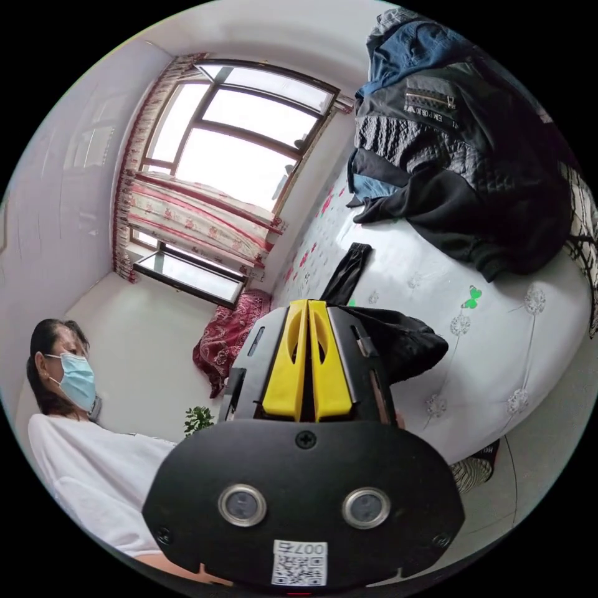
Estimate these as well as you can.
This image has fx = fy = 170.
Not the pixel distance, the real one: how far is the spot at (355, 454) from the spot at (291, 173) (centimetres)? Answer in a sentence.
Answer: The spot at (291, 173) lies at a distance from the spot at (355, 454) of about 239.0 cm.
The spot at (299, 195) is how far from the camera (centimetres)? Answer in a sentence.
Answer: The distance from the camera to the spot at (299, 195) is 177.7 cm.
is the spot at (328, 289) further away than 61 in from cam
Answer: no
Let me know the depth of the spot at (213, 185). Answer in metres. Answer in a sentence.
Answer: The range from the camera to the spot at (213, 185) is 1.858 m.
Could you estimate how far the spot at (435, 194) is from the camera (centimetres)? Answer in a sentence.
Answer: From the viewpoint of this photo, the spot at (435, 194) is 22.9 cm away.
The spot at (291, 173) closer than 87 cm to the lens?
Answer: no
